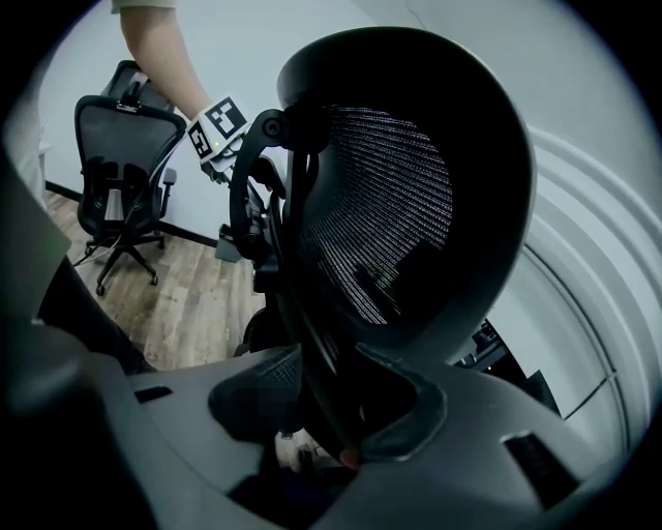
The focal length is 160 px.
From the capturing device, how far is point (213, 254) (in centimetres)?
126.4

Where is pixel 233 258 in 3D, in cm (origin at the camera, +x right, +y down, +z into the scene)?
(-91.8, -8.1, 132.1)

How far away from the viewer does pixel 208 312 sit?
0.901 metres

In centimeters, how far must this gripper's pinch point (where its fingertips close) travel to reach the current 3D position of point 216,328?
113.5

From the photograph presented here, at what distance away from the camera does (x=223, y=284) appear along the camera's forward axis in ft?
3.749

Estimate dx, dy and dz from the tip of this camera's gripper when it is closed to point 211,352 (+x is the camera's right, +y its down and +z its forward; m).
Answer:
(-0.722, 0.469, 0.635)

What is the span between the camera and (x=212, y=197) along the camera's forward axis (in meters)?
1.031

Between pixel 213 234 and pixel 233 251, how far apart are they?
0.882 ft

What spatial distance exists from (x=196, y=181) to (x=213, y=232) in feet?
1.579

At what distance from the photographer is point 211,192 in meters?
0.999

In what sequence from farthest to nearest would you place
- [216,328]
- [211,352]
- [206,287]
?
[206,287] → [216,328] → [211,352]

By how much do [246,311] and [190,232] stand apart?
0.908m

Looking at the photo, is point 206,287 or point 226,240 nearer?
point 206,287

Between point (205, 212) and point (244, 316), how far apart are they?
94.3 centimetres

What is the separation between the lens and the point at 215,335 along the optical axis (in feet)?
2.726

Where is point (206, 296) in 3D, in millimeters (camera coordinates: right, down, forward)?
(-923, 219, 963)

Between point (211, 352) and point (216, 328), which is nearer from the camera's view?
point (211, 352)

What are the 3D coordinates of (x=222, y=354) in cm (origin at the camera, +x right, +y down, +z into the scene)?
(-67.6, 54.7, 78.3)

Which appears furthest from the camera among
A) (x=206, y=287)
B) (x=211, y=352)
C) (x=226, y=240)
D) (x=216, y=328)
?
(x=226, y=240)

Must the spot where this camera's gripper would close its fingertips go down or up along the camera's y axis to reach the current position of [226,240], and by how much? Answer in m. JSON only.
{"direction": "up", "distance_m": 0.277}

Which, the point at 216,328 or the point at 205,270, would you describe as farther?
the point at 205,270

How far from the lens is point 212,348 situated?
2.504ft

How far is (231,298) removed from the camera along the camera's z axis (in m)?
1.104

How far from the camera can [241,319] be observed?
1.046 m

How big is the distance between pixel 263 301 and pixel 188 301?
1.975ft

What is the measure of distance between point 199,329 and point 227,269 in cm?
62.3
